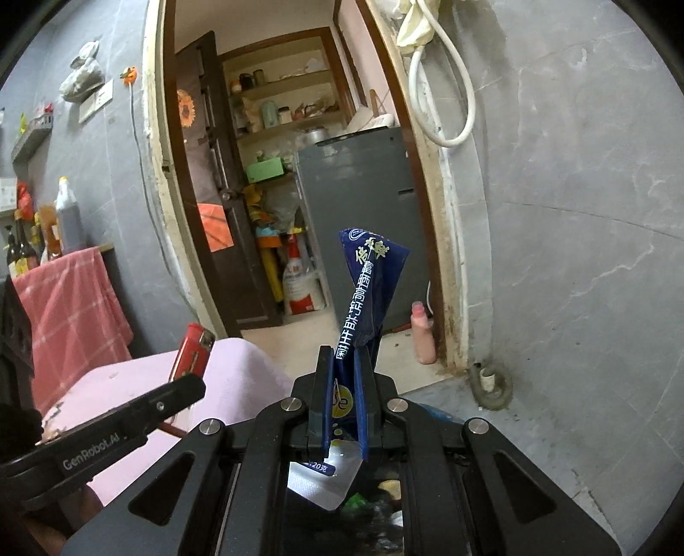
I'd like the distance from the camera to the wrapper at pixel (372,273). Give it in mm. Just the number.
126
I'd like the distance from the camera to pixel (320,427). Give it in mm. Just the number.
69
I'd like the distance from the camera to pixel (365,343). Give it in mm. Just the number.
117
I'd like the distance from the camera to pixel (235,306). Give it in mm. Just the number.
1460
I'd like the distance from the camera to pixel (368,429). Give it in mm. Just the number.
68
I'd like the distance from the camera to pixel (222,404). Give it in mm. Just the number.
225
